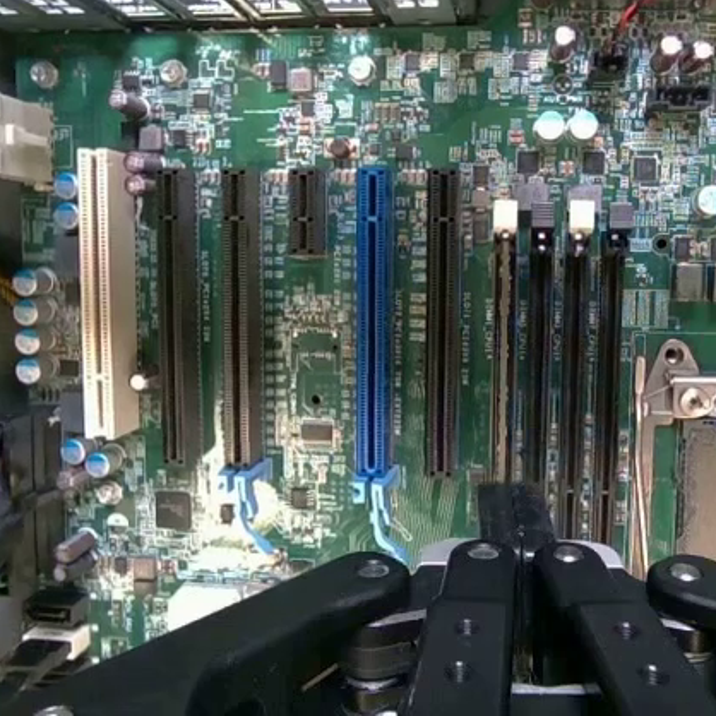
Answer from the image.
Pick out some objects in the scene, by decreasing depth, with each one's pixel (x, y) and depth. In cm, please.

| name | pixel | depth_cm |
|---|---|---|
| silver capacitor | [83, 542] | 21.2 |
| silver capacitor | [62, 572] | 20.6 |
| black PCIe slot | [179, 288] | 19.9 |
| black PCIe slot | [240, 218] | 19.6 |
| silver capacitor | [132, 107] | 19.5 |
| black PCIe slot | [540, 304] | 19.5 |
| blue PCIe slot | [374, 184] | 19.3 |
| black PCIe slot | [444, 185] | 19.3 |
| white PCI slot | [107, 221] | 19.2 |
| black PCIe slot | [576, 261] | 19.1 |
| black PCIe slot | [614, 256] | 18.9 |
| black PCIe slot | [504, 252] | 18.6 |
| silver capacitor | [668, 50] | 17.9 |

